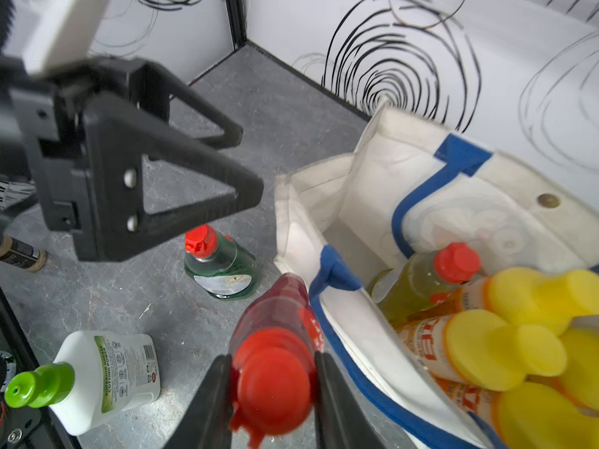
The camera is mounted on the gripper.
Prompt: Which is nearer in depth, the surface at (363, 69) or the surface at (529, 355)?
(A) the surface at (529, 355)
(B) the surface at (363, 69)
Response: A

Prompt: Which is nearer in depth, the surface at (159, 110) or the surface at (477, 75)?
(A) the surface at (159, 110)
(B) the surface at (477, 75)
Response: A

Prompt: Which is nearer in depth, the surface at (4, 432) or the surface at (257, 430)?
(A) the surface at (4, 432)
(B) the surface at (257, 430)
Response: B

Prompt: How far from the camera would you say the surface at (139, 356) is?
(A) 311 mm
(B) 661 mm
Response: A

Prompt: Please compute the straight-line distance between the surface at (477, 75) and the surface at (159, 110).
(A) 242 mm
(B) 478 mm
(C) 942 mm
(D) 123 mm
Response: B

